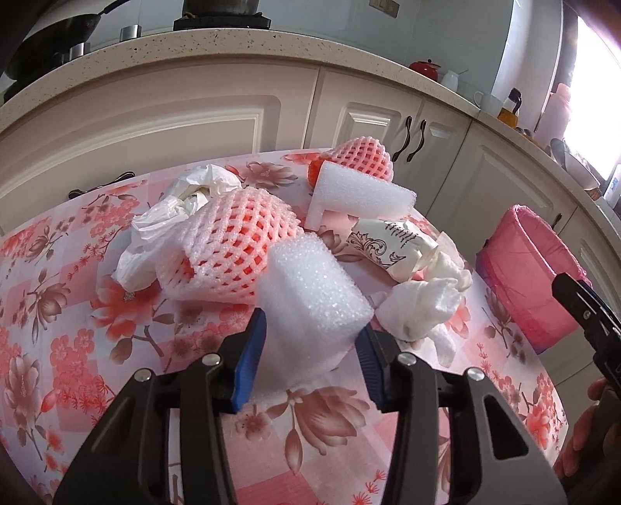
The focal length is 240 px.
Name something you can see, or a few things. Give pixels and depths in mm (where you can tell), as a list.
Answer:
- floral tablecloth [58,318]
- white plastic bag [186,198]: 175 mm
- white foam block [310,299]: 103 mm
- printed paper cup [392,244]: 194 mm
- bin [532,267]
- pink foam net [232,244]

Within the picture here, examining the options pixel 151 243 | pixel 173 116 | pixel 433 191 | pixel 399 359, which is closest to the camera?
pixel 399 359

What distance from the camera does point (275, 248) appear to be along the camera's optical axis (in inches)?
4.49

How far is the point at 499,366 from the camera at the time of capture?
165mm

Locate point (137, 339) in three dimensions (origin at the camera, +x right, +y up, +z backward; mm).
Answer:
(-125, -61, -134)

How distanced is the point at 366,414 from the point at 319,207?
0.533 ft

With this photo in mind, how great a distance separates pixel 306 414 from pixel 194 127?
0.369 metres

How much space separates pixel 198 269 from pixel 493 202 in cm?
82.6

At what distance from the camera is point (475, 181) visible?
629 mm

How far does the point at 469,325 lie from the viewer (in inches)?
7.71

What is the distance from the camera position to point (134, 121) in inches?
8.87

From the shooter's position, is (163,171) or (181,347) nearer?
(181,347)

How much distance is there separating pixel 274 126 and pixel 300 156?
7.0 cm

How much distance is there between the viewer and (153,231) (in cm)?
13.9

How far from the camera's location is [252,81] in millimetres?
275

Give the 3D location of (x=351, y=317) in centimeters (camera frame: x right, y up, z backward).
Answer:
(1.9, -2.7, -10.2)

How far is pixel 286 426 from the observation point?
0.393ft

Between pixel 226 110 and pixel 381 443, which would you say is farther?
pixel 226 110
